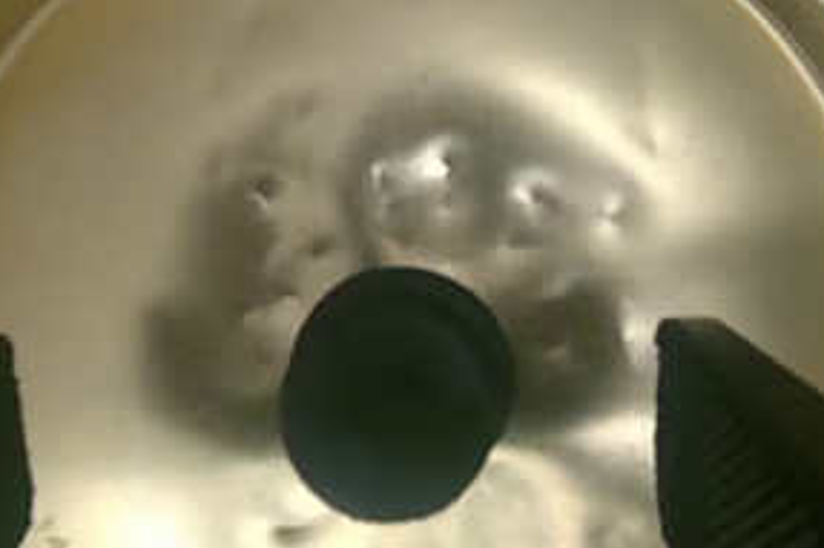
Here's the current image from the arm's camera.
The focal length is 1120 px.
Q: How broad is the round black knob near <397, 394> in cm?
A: Around 2.6 cm.
